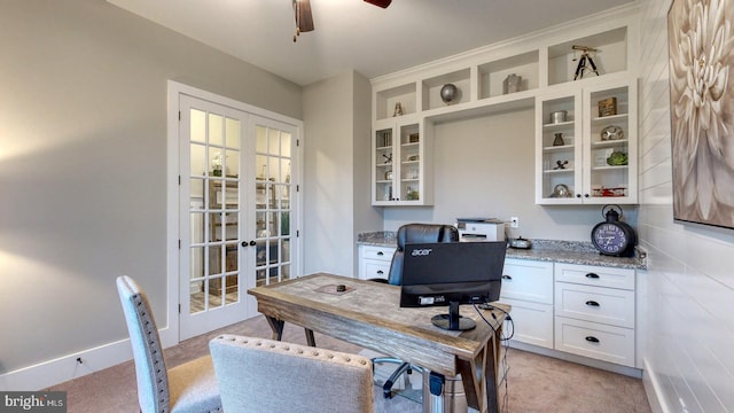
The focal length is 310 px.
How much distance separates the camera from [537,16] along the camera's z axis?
2643mm

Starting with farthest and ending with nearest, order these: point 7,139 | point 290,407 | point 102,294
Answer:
point 102,294, point 7,139, point 290,407

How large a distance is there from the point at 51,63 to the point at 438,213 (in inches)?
145

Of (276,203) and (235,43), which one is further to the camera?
(276,203)

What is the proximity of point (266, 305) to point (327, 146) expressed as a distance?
7.79ft

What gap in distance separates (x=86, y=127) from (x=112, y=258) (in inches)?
40.5

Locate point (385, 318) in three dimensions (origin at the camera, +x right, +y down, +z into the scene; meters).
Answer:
(0.09, 0.56, 1.54)

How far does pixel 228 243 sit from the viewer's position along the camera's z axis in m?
3.29

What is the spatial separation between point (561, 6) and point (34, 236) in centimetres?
429

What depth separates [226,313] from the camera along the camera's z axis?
10.8 feet

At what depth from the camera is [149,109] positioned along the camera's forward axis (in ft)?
8.87

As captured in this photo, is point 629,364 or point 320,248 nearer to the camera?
point 629,364

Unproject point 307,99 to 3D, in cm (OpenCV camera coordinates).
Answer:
(-78, -141, 408)

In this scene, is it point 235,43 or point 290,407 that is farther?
point 235,43

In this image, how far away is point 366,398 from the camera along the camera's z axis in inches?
30.1

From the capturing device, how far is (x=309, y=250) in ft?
13.4

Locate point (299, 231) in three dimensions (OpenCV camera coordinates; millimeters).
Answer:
(-876, 322, 4043)

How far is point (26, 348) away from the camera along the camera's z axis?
210cm

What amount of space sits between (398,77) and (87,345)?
3.90 meters

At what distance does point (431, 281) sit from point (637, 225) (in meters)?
2.35

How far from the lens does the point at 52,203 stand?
86.4 inches

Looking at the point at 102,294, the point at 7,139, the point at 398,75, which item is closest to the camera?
the point at 7,139

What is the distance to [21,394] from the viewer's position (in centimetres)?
200
